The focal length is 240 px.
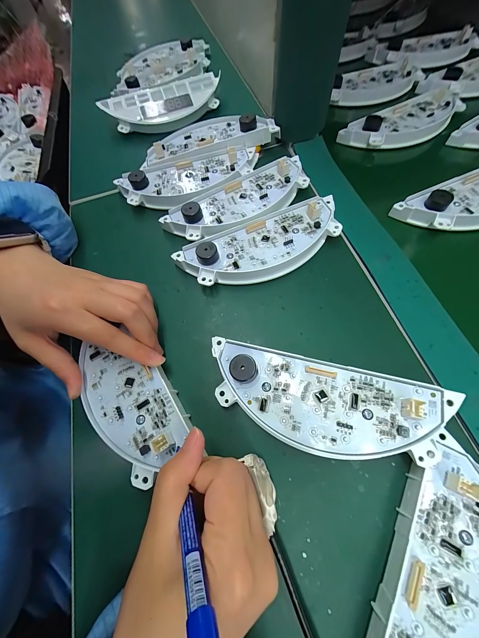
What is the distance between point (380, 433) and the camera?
0.524ft

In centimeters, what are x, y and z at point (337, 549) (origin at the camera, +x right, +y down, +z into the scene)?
(6.4, 15.1, 15.5)

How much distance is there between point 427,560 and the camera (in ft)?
0.46

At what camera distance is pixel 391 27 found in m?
0.49

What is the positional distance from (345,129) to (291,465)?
0.41m

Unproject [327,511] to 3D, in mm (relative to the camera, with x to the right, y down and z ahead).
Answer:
(61, 133, 163)

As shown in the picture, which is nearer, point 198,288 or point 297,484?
point 297,484

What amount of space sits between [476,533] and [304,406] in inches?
4.66

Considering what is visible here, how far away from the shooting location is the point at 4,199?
20.3 centimetres

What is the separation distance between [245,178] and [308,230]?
4.21 inches

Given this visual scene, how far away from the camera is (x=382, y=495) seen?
0.16 metres

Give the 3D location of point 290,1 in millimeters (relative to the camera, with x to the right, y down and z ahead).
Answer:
(48, -300, 223)

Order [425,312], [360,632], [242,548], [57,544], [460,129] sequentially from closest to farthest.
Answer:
[242,548]
[360,632]
[425,312]
[57,544]
[460,129]

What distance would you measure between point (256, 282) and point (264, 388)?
10.5 centimetres

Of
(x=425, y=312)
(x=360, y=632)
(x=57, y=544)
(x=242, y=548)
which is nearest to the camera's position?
(x=242, y=548)

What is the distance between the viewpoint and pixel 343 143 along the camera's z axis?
13.24 inches

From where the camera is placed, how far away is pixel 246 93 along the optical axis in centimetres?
38.0

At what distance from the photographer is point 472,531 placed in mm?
142

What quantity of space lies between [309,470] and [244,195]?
0.27 meters

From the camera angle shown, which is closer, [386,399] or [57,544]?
[386,399]

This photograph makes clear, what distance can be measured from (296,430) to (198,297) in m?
0.15

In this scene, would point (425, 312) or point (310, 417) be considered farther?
point (425, 312)

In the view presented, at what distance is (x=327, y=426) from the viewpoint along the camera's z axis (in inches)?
6.55
